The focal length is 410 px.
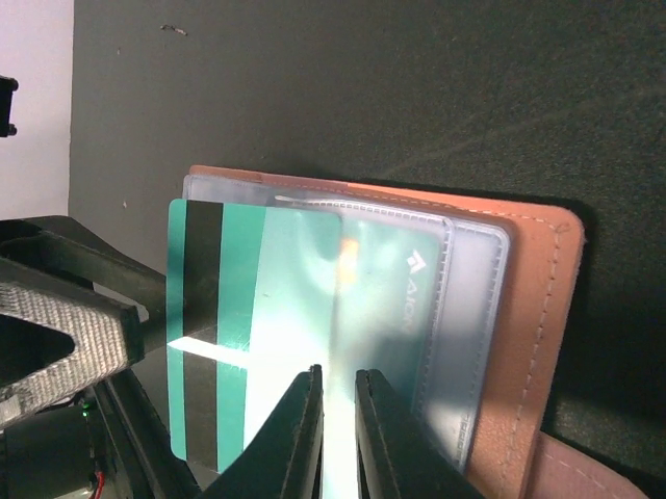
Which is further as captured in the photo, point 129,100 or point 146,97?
point 129,100

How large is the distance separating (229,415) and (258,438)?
0.227 feet

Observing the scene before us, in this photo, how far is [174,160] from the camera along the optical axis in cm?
21.6

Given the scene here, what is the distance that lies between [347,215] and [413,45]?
1.72 inches

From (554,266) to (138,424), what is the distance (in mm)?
274

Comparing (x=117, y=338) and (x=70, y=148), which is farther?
(x=70, y=148)

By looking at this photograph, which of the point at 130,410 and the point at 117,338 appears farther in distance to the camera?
the point at 130,410

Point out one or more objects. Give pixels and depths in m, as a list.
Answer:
- teal card (234, 313): 0.119 m

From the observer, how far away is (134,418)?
26.6 centimetres

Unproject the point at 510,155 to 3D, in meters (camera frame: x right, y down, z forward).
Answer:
(0.036, -0.019, 0.080)

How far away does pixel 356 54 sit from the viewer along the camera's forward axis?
4.39 inches

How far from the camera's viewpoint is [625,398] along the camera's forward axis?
0.066 m

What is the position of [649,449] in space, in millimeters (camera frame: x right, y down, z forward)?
(51, 31, 64)

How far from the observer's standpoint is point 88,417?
0.307 metres

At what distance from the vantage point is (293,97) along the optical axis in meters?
0.134

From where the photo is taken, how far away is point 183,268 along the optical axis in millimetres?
126

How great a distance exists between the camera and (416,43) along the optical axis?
9.6 cm

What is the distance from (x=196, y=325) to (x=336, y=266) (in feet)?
0.177
